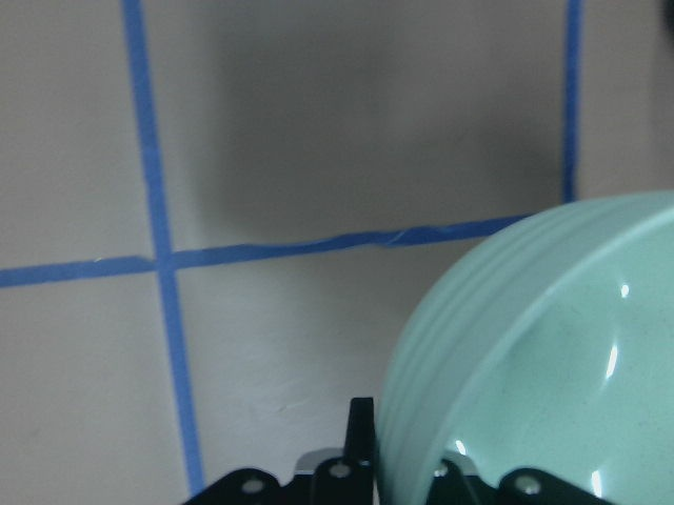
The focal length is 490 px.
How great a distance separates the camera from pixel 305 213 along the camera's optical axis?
275mm

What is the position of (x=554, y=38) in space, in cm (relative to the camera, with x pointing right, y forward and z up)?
(12.3, 27.8, 12.4)

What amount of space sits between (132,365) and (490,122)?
24.7 cm

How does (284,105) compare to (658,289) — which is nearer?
(658,289)

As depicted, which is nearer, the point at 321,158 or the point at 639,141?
the point at 321,158

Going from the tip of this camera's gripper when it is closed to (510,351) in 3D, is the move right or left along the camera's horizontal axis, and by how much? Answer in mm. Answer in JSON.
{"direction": "right", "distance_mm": 47}

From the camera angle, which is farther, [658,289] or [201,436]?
[201,436]

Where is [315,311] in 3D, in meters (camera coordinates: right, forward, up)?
(-0.014, 0.285, -0.034)

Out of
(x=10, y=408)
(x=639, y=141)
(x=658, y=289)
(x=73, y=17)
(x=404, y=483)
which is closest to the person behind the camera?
(x=404, y=483)

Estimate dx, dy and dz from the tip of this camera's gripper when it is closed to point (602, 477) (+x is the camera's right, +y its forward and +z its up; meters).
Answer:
(0.085, 0.020, -0.025)

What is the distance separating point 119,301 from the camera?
0.268 meters

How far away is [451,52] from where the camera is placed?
0.890ft

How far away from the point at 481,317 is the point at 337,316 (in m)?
0.178

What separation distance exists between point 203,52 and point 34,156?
102 millimetres

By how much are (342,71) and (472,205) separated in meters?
0.108

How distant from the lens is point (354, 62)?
264mm

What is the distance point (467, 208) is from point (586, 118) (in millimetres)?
89

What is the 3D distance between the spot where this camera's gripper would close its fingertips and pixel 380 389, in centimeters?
14.2

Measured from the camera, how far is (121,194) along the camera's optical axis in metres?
0.259

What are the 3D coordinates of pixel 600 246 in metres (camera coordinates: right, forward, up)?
(0.055, 0.104, 0.002)

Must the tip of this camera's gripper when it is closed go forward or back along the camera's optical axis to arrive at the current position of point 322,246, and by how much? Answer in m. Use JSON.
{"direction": "forward", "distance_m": 0.120}

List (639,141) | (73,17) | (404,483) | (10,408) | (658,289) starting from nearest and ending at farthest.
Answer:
(404,483)
(658,289)
(73,17)
(10,408)
(639,141)

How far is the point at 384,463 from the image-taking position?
0.404ft

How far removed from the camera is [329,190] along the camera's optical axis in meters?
0.275

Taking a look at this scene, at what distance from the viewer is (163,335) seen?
10.81 inches

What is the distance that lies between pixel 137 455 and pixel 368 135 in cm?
22.9

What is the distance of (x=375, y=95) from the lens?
27.0 cm
